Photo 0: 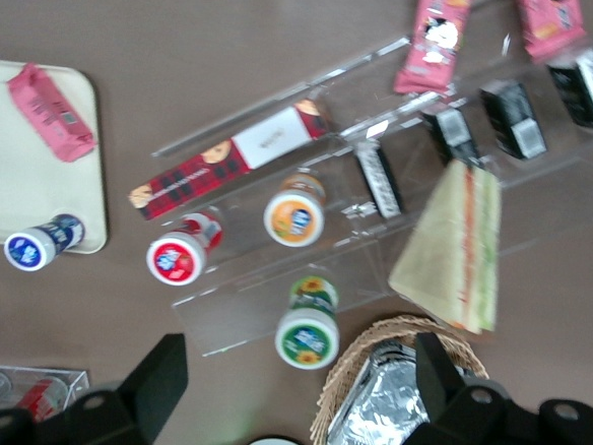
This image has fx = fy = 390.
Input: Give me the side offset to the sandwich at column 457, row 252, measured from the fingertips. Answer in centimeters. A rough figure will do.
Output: Right 11 cm.
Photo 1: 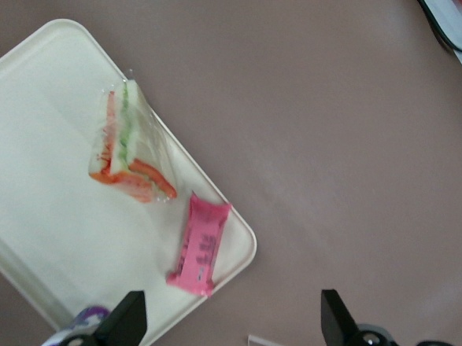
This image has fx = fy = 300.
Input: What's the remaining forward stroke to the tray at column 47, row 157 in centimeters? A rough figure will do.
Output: 23 cm.
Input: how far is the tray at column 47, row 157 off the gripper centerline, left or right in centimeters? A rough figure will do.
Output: Left 25 cm.
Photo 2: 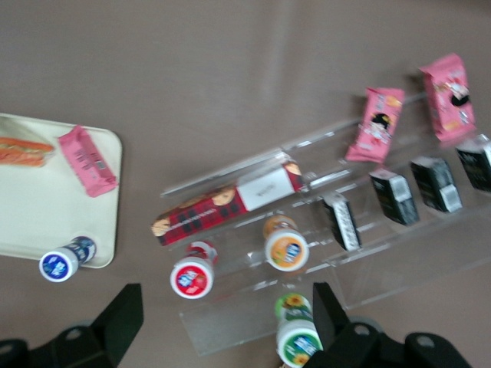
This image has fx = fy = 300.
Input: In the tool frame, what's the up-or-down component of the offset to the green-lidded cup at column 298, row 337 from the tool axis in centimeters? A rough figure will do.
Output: Down 15 cm.
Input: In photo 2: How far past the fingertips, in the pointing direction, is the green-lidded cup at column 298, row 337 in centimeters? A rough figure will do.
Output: 17 cm.
